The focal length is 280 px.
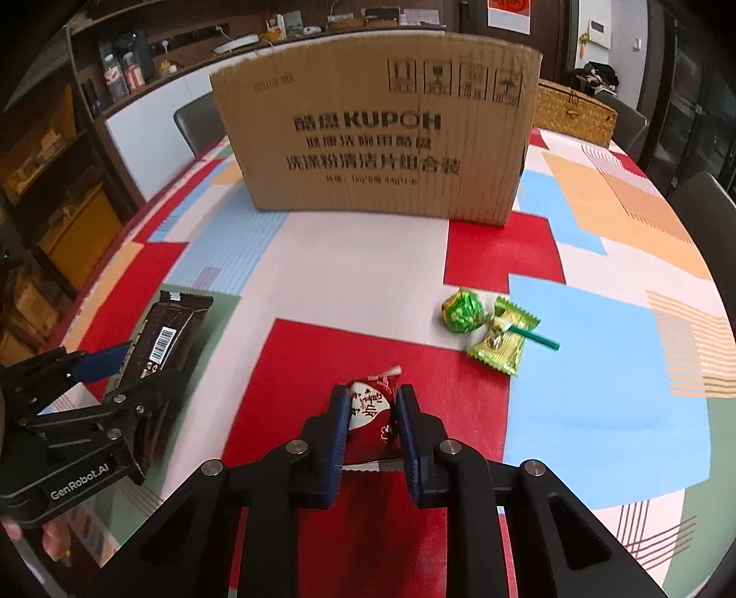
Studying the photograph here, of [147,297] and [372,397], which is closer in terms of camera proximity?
[372,397]

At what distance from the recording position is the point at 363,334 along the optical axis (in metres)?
0.171

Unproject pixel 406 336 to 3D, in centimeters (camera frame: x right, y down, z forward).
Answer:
(2.0, 1.2, 16.8)

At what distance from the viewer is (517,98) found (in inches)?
4.59

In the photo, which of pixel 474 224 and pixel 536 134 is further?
pixel 536 134

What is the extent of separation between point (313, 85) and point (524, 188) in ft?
0.755

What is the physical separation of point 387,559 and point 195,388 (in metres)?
0.155

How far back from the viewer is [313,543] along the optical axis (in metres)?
0.107

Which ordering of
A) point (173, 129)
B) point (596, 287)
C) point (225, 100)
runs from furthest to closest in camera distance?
point (173, 129) → point (596, 287) → point (225, 100)

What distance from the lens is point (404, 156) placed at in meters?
0.178

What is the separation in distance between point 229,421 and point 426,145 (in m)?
0.218

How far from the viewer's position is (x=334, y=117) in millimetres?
158

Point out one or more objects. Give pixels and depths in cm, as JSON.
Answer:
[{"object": "red candy packet", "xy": [370, 407], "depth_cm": 11.2}, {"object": "green lollipop", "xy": [462, 313], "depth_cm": 15.0}, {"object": "desk", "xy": [368, 276], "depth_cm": 19.6}, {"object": "cardboard box", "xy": [377, 124], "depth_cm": 15.9}]

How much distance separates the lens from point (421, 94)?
133 millimetres

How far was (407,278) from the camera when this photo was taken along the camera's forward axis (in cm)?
19.2

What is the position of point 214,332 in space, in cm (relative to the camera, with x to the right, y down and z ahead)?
(-11.4, 1.1, 18.2)

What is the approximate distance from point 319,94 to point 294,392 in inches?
7.55

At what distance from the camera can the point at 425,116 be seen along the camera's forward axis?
0.147m
